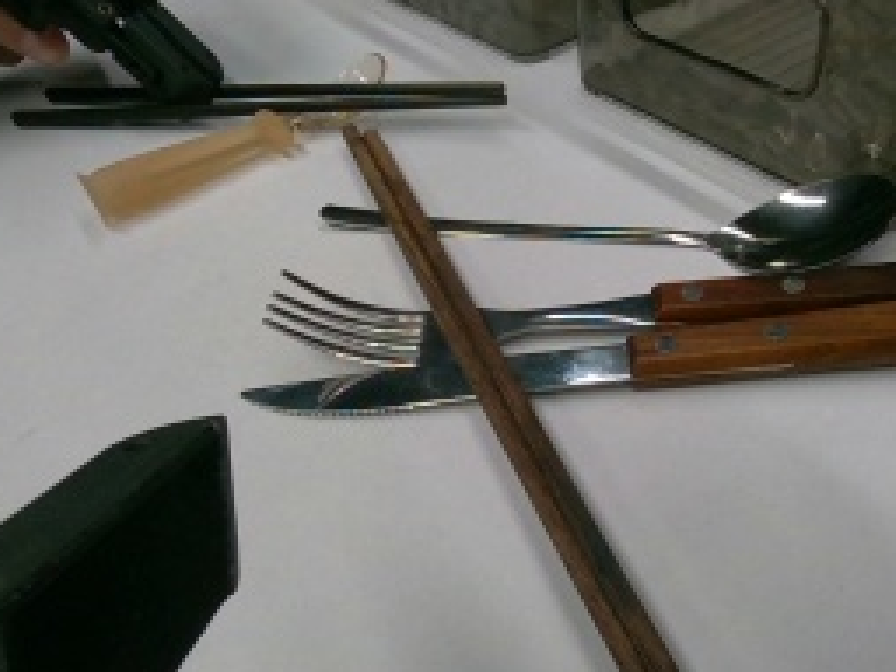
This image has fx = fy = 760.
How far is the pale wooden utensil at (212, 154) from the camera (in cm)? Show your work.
Real size ~ 7.8 cm
Endpoints: (94, 202), (289, 124)
Size in pixels = sqrt((289 - 94)**2 + (202 - 124)**2) = 210 px
Depth = focal length * real size / size in pixels = 760 * 7.8 / 210 = 28.2 cm
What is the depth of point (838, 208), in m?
0.208
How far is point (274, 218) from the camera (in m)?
0.271
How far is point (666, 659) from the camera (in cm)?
14.2
